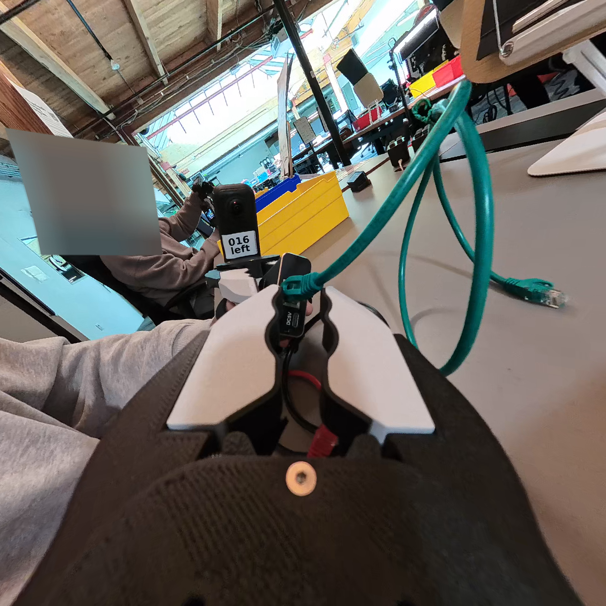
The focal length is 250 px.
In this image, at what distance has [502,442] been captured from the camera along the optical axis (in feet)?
0.45

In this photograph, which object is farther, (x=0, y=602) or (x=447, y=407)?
(x=0, y=602)

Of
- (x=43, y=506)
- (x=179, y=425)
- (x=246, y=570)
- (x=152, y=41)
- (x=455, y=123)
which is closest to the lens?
(x=246, y=570)

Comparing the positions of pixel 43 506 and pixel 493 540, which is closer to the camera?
pixel 493 540

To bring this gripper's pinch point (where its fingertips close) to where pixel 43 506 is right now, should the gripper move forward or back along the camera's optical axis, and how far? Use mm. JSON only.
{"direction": "forward", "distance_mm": 72}

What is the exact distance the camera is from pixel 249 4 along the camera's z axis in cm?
471.7

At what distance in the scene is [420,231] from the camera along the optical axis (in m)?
0.36

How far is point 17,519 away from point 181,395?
272 millimetres

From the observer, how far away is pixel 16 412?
25.8 cm

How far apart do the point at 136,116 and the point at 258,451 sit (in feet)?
22.26

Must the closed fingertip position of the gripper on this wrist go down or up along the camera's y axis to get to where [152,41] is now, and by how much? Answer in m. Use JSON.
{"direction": "up", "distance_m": 3.757}

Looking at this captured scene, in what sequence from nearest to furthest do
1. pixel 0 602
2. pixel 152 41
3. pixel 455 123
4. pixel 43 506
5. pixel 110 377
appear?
pixel 455 123, pixel 0 602, pixel 43 506, pixel 110 377, pixel 152 41

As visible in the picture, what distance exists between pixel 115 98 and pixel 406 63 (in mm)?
5426

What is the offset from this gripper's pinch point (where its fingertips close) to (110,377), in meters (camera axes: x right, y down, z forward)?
(-0.251, 0.104, 0.187)

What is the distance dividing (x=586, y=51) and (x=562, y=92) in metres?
2.58

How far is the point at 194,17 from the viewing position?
13.808 ft

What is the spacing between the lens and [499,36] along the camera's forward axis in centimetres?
25.1

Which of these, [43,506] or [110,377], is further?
[110,377]

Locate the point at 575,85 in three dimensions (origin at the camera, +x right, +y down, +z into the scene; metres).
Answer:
(1.749, -1.393, 1.629)

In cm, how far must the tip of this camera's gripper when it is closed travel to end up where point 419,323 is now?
13.9

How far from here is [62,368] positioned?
330 millimetres

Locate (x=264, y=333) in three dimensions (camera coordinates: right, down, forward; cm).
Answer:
(-1.4, 1.1, 9.4)

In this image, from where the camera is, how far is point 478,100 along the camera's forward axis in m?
2.08

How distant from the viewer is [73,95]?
405.1cm

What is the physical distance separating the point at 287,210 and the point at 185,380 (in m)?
0.48

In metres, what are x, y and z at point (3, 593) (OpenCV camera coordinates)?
(-0.202, 0.196, 0.171)

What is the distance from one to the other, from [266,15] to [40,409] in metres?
7.27
